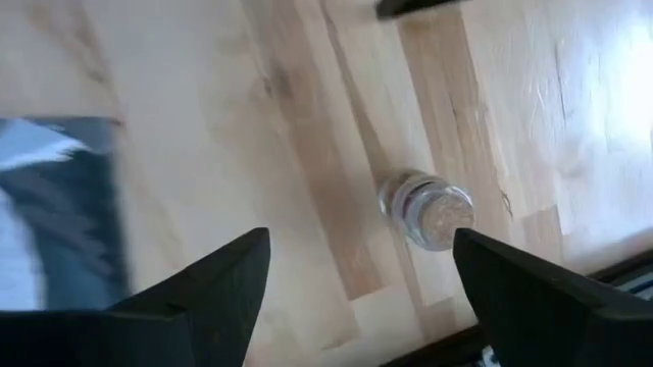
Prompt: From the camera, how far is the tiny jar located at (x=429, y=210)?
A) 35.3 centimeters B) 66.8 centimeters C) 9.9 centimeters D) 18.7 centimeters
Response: D

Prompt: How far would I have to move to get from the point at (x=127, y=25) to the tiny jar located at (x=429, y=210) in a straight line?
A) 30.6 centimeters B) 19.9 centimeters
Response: B

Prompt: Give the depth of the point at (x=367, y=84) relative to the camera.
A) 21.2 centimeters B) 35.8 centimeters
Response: A

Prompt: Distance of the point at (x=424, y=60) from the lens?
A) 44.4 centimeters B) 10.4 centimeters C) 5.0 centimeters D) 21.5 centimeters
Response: D

